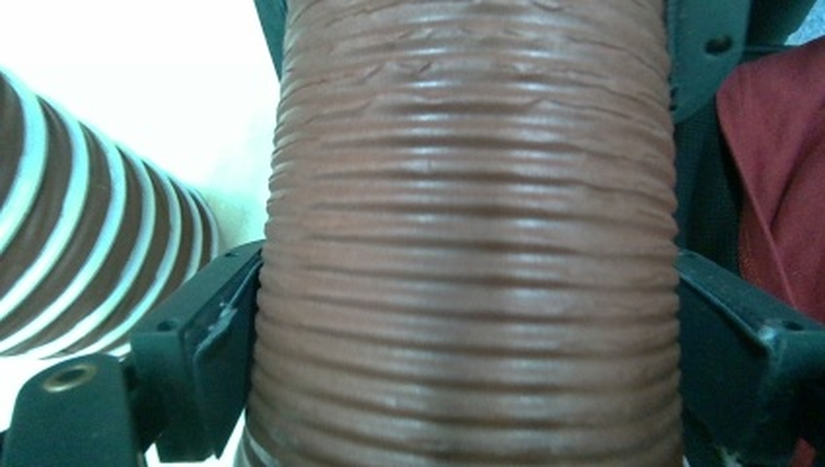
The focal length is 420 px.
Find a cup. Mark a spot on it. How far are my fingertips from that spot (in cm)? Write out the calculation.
Where the fingertips would meet: at (448, 261), depth ≈ 11.4 cm
Cup: at (466, 242), depth ≈ 4.7 cm
Forward = object depth - fingertip depth = 4.7 - 11.4 = -6.7 cm
Right of the fingertips ≈ -0.4 cm
Down from the fingertips ≈ -0.7 cm
Straight-line distance = sqrt(forward^2 + right^2 + down^2) = sqrt((-6.7)^2 + (-0.4)^2 + (-0.7)^2) = 6.7 cm
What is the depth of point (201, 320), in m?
0.06
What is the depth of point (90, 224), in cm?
12.7
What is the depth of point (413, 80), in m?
0.05
